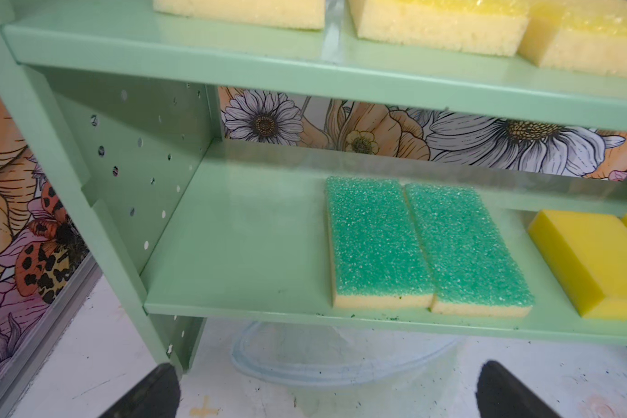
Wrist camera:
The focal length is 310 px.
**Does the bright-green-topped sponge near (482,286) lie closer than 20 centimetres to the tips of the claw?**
yes

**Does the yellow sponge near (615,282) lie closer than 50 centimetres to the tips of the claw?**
yes

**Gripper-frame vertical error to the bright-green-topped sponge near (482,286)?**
5.2 centimetres down

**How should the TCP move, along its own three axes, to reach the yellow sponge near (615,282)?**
20.5 centimetres right, 5.4 centimetres down, 10.8 centimetres forward

